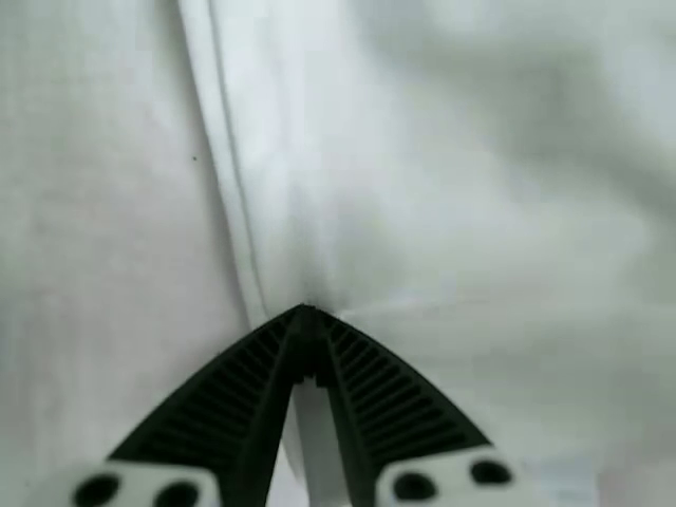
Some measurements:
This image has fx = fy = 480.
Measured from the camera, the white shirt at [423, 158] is 122 mm away.
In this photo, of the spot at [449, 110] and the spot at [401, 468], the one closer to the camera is the spot at [401, 468].
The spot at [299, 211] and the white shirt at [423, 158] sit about 35 mm from each other.
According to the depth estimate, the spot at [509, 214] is 125 mm from the camera.
